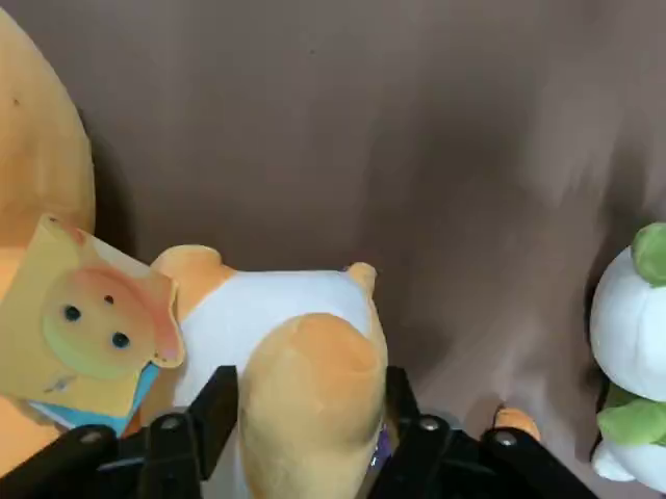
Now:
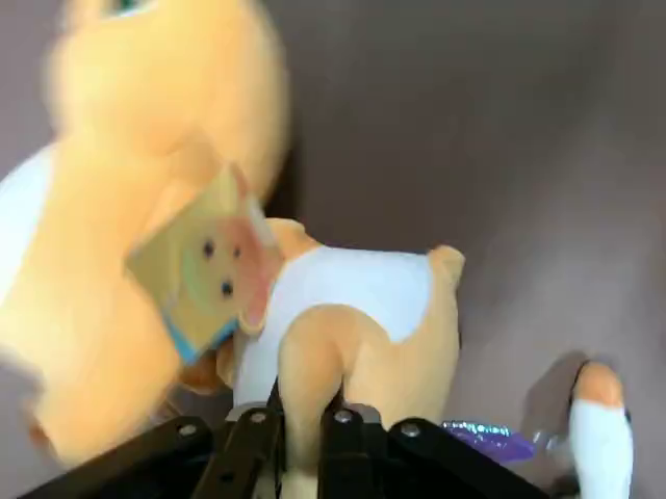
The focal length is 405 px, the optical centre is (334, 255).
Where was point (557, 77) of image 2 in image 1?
[421, 104]
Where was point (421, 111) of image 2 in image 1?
[277, 146]
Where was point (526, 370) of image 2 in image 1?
hidden
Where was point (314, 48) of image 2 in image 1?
[138, 78]
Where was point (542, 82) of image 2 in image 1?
[406, 110]
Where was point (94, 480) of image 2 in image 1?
on the gripper
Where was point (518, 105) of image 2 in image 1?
[385, 135]
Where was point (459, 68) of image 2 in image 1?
[314, 96]
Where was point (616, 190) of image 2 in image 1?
[500, 219]
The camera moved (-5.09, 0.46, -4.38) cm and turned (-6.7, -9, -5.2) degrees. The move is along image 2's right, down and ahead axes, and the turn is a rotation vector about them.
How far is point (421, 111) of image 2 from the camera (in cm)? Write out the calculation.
Match in image 1: (277, 146)
Lens distortion: small
Corrected for the turn = (277, 146) rotated by (6.7, 9, 5.2) degrees = (353, 92)
Shift in x = 353 - 421 = -68 px
Pixels from centre = 353 - 334 = 19 px
Depth = (focal length · move right - pixels from centre · move ahead) / shift = (405 · (-5.09) - 19 · (-4.38)) / (-68) = (-2061.45 - (-83.22)) / (-68) = -1978.23 / (-68) = 29.1 cm
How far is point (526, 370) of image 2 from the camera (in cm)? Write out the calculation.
Match in image 1: hidden, so can't triangulate
Depth ≈ 35.4 cm
